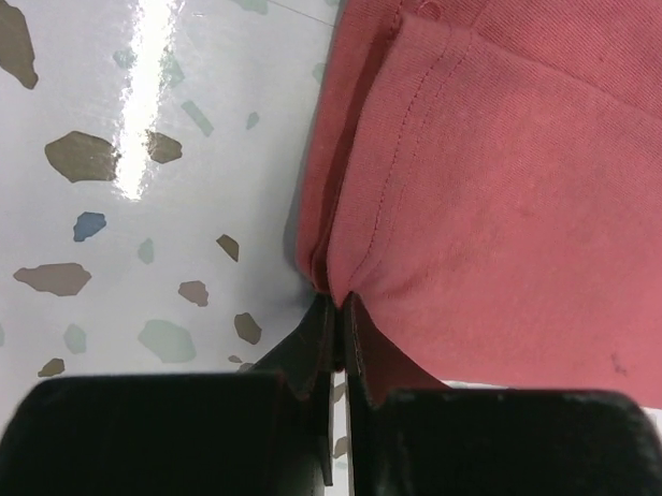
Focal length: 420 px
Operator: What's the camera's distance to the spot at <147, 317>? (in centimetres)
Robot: The camera is 14.4 cm from the spot at <147, 317>.
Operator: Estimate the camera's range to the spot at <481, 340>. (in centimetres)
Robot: Close to 16.4 cm.
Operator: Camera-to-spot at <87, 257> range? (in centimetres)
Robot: I'd estimate 13.2 cm.
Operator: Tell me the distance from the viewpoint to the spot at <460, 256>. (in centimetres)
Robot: 14.7 cm or so.
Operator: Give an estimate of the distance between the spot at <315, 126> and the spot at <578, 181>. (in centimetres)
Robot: Roughly 9.4 cm in a straight line.
